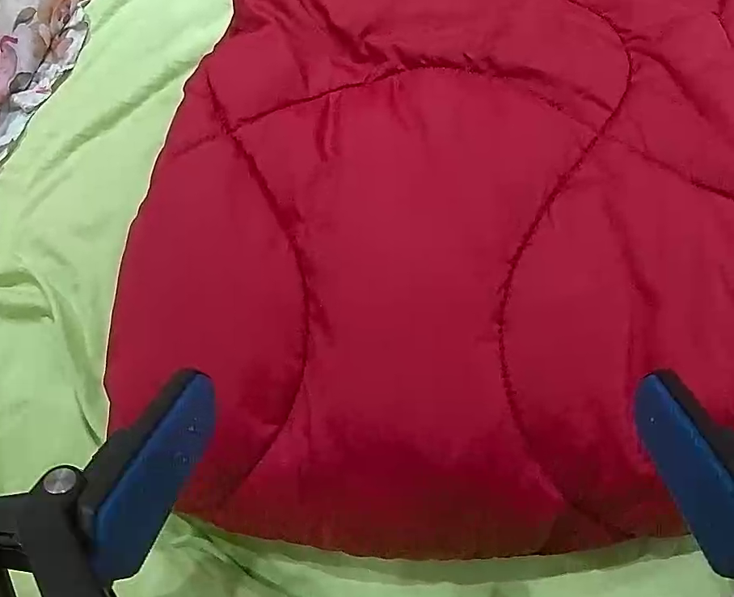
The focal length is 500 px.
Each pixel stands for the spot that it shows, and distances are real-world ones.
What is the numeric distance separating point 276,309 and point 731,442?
0.120 m

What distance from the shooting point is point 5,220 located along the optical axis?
305mm

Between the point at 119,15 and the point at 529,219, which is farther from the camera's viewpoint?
the point at 119,15

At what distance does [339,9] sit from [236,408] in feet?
0.542

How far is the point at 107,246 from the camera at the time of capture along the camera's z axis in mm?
278

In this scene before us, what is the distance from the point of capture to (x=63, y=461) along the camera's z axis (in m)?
0.225

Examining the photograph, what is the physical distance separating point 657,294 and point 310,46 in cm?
16.2

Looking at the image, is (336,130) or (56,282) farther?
(56,282)

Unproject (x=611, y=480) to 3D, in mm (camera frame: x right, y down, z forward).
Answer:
(67, 54, 122)

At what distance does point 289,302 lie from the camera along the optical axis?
14.3cm

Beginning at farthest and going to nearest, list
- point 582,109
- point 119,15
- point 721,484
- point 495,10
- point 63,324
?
point 119,15, point 63,324, point 495,10, point 582,109, point 721,484

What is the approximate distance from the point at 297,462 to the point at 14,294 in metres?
0.252

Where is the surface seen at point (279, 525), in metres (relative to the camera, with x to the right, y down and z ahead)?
(-0.031, 0.076, 0.153)

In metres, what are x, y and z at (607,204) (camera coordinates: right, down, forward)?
(0.074, -0.028, 0.138)

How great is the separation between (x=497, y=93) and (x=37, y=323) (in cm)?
28.9

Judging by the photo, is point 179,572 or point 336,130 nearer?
point 336,130

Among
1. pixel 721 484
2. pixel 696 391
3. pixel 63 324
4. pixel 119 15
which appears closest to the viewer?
pixel 721 484

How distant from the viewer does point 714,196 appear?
0.135 meters

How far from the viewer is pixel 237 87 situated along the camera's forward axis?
17.7 cm

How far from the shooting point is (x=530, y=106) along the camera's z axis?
0.520ft

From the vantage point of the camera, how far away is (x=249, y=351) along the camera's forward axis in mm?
142

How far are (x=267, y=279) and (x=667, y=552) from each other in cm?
19.8

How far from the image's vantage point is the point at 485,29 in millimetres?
175
